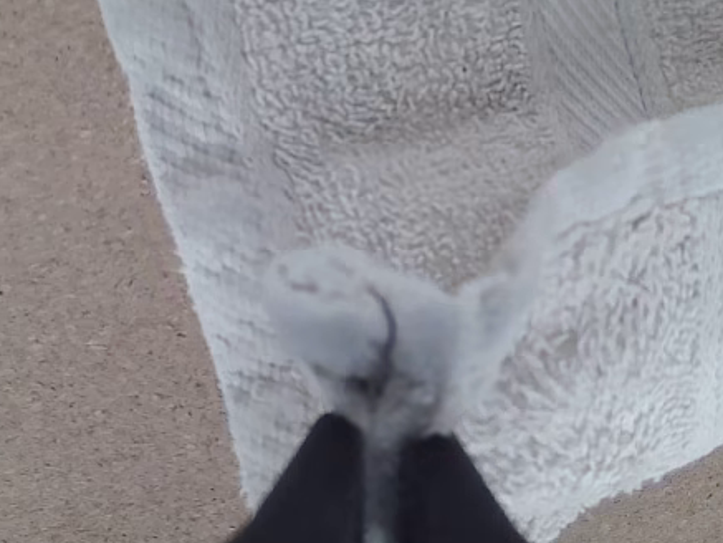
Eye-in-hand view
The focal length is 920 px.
the point at 328,459 camera depth: 82 millimeters
the point at 682,479 depth from viewpoint: 202 millimeters
the point at 116,72 distance to camera: 179 millimeters
the point at 682,479–the point at 88,164 distance: 153 millimeters
the point at 705,528 camera depth: 205 millimeters
viewer distance to the point at 14,467: 193 millimeters
camera-to-point at 88,164 distance: 182 millimeters
